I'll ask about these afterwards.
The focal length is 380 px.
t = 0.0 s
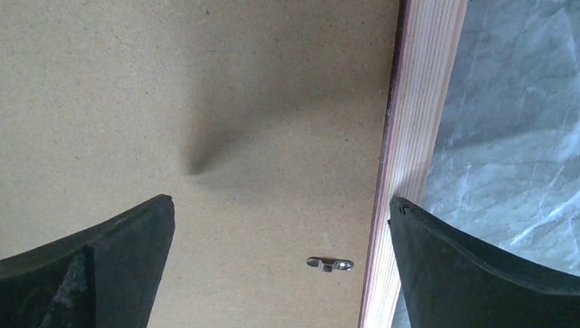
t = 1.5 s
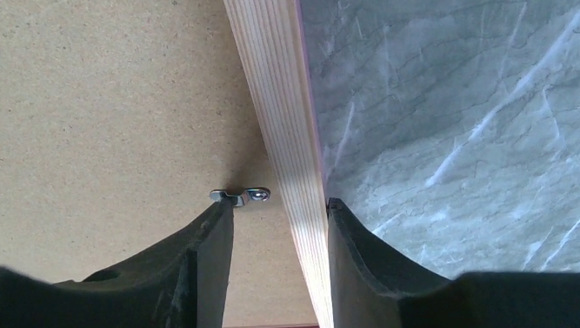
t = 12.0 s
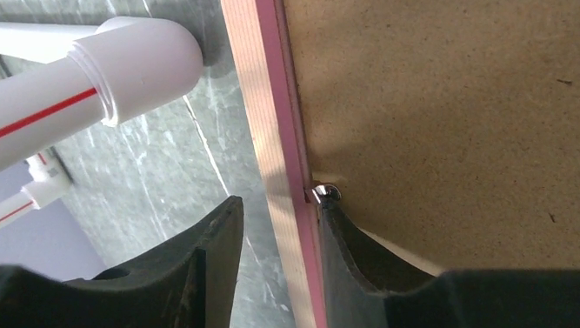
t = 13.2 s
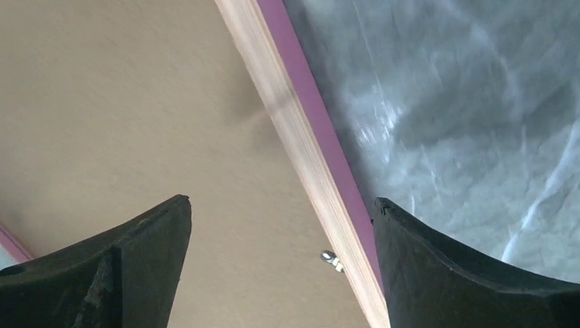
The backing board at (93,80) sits 20 cm from the camera.
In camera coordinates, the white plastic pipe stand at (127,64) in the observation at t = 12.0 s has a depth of 14 cm.
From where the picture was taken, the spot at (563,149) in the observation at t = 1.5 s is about 14 cm away.
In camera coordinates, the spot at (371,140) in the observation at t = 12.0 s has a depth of 11 cm.
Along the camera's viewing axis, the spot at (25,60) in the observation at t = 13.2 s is 21 cm out.
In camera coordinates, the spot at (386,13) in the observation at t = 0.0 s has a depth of 12 cm.
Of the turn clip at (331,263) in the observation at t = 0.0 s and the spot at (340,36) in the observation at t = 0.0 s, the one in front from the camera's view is the spot at (340,36) in the observation at t = 0.0 s.
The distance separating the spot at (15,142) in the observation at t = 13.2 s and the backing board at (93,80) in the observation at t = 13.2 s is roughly 11 cm.
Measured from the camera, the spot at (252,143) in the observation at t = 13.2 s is 18 cm away.
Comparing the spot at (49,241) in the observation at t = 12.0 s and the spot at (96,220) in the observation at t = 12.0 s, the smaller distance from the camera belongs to the spot at (96,220) in the observation at t = 12.0 s.
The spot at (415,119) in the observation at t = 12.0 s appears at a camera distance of 10 cm.
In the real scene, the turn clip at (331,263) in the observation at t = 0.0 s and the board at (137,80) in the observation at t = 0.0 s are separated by 12 cm, point to point.
